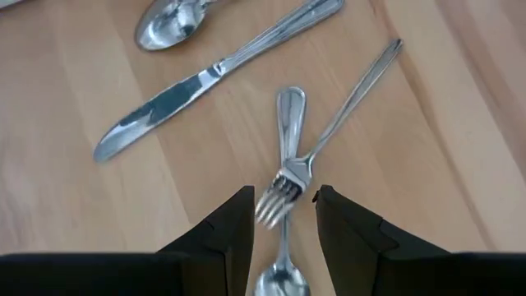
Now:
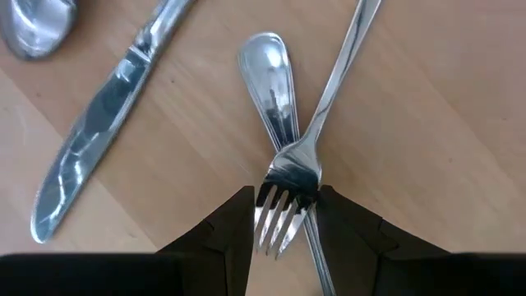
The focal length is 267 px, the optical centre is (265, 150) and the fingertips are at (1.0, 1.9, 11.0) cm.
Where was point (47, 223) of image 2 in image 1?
[107, 151]
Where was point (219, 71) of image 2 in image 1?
[259, 96]
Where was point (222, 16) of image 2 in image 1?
[271, 67]
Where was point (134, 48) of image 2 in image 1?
[214, 66]
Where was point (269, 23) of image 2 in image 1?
[295, 81]
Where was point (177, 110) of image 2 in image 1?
[225, 110]
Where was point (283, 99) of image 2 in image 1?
[294, 129]
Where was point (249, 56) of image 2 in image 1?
[280, 94]
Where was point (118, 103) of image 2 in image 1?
[189, 93]
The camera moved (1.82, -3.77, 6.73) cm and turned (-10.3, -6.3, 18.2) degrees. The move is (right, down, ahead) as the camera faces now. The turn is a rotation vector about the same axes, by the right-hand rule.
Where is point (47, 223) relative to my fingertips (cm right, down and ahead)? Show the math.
Match in image 1: (107, 151)
Lens distortion: small
Without the rotation = (107, 151) rotated by (10.3, 6.3, -18.2) degrees = (144, 147)
Shift in x = 144 - 47 = 97 px
Pixels from centre = 144 - 265 = -121 px
Depth = (focal length * move right - pixels from centre * move ahead) / shift = (267 * 1.82 - (-121) * 6.73) / 97 = (485.94 - (-814.33)) / 97 = 1300.27 / 97 = 13.4 cm
Right of the camera ~ -11.1 cm
Down from the camera ~ 3.7 cm
From the fingertips = (right, down, depth) - fingertips = (-11.1, 3.7, 13.4) - (1.0, 1.9, 11.0) = (-12.1, 1.8, 2.4) cm
Between the fingers? no
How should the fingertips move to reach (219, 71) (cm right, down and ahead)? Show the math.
Match in image 1: (259, 96)
Lens distortion: small
Without the rotation = (259, 96) rotated by (10.3, 6.3, -18.2) degrees = (263, 45)
Shift in x = 263 - 219 = 44 px
Pixels from centre = 263 - 265 = -2 px
Depth = (focal length * move right - pixels from centre * move ahead) / shift = (267 * 1.82 - (-2) * 6.73) / 44 = (485.94 - (-13.46)) / 44 = 499.4 / 44 = 11.3 cm
Right of the camera = (x - centre x) * depth / focal length = (219 - 265) * 11.3 / 267 = -1.9 cm
Down from the camera = (y - centre y) * depth / focal length = (71 - 150) * 11.3 / 267 = -3.3 cm
From the fingertips = (right, down, depth) - fingertips = (-1.9, -3.3, 11.3) - (1.0, 1.9, 11.0) = (-2.9, -5.2, 0.3) cm
Between the fingers? no
